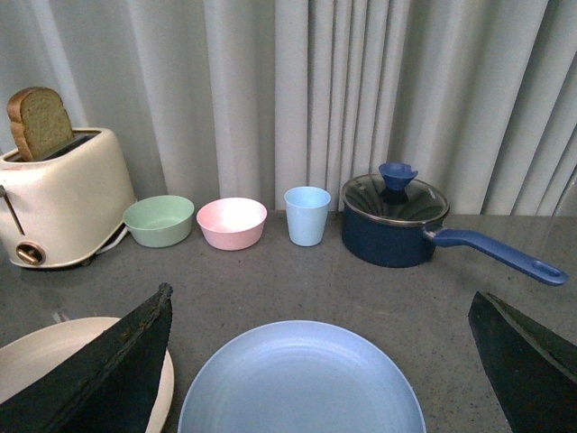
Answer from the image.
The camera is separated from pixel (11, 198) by 462 mm.
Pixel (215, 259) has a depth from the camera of 574 mm.
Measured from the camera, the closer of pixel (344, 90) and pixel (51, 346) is pixel (51, 346).
